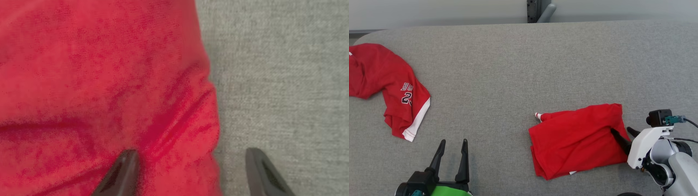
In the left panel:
1. depth of pixel (162, 170)
1: 5.0 centimeters 2: 10.2 centimeters 3: 20.9 centimeters 4: 2.4 centimeters
2
2. Could you estimate how far pixel (100, 167) is from the camera?
1: 2.8 centimeters 2: 10.3 centimeters 3: 19.7 centimeters 4: 5.4 centimeters
2
3. What's the depth of pixel (284, 52) in this frame?
1: 5.7 centimeters 2: 11.6 centimeters 3: 23.9 centimeters 4: 48.9 centimeters
2
4. Compute the depth of pixel (279, 159) in camera coordinates.
1: 10.1 centimeters 2: 5.4 centimeters
1
5. Estimate how far from the lens pixel (163, 111) is.
1: 10.4 centimeters 2: 19.6 centimeters 3: 5.5 centimeters 4: 2.9 centimeters
1
6. Please give distance of pixel (279, 159) from pixel (100, 167).
1: 7.0 centimeters 2: 13.9 centimeters 3: 9.8 centimeters
1
